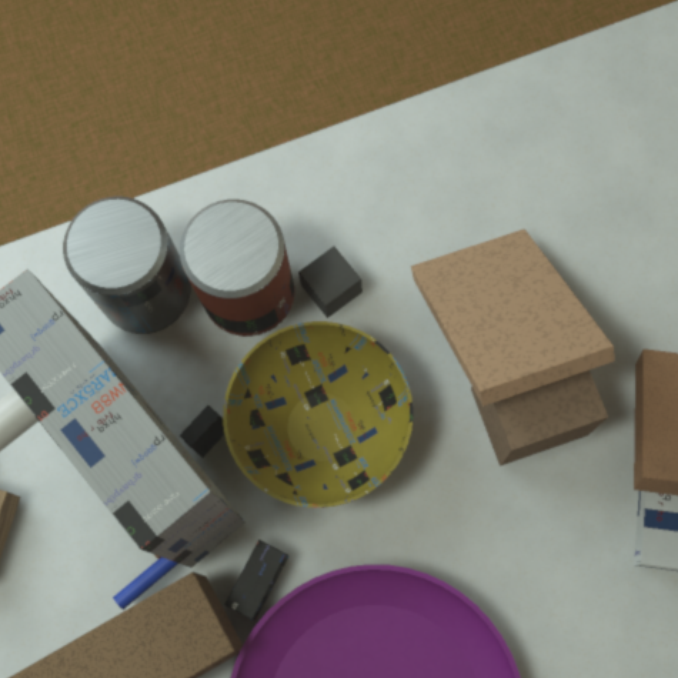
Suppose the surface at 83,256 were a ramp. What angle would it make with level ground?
0°

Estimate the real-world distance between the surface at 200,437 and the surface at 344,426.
115mm

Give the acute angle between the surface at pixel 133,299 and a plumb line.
0°

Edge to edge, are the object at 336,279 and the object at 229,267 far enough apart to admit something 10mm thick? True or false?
False

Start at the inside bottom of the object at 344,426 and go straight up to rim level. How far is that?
56mm

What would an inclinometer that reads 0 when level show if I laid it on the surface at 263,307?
90°

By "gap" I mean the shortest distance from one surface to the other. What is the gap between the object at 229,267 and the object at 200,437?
66mm

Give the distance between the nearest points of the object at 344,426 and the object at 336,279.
24mm

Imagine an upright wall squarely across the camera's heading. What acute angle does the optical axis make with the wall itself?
15°

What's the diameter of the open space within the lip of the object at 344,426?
132mm

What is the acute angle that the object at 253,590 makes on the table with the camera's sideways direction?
63°

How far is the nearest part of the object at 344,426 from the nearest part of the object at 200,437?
3mm

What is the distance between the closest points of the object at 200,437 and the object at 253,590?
79mm

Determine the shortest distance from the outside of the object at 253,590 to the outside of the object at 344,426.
37mm

